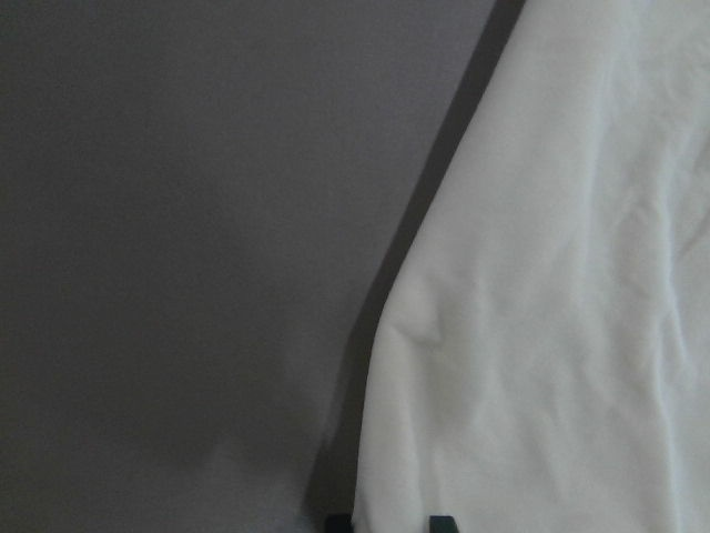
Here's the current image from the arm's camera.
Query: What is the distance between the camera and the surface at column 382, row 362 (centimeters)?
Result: 15.1
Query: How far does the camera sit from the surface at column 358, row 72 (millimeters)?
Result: 151
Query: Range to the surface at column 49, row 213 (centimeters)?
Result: 13.3
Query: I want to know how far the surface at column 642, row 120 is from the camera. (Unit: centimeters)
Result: 17.4
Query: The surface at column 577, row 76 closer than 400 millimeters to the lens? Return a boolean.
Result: true
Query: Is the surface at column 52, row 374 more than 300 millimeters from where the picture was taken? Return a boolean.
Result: false
